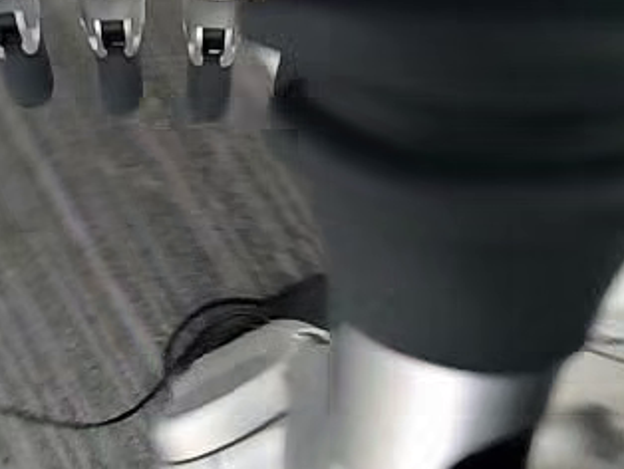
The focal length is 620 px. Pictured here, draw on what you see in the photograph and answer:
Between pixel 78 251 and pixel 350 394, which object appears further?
pixel 78 251

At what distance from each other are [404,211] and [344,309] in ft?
0.075

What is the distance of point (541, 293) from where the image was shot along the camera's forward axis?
78mm

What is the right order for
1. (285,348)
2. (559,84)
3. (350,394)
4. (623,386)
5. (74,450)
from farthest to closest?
(74,450) > (285,348) > (623,386) > (350,394) > (559,84)

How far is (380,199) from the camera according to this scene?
7.4 cm

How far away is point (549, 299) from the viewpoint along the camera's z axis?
7.9 centimetres

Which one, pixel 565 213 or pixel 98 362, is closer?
pixel 565 213

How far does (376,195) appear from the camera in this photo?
74 mm

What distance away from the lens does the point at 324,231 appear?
0.085m

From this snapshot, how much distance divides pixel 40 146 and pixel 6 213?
0.276ft

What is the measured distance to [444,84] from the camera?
6.4cm

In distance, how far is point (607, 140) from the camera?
0.223ft

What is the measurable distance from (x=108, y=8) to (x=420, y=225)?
0.381 ft

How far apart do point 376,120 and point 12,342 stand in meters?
0.655

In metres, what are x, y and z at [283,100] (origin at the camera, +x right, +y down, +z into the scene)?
(-0.004, -0.017, 0.079)

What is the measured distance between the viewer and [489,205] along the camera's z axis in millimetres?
71

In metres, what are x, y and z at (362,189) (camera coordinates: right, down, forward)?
(0.006, -0.005, 0.074)

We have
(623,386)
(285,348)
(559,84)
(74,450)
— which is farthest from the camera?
(74,450)

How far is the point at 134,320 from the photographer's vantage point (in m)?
0.641

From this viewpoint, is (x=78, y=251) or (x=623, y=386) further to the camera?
(x=78, y=251)

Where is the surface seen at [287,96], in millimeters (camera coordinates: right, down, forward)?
(-3, -17, 78)

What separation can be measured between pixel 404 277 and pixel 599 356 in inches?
2.61

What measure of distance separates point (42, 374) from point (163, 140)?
285 millimetres
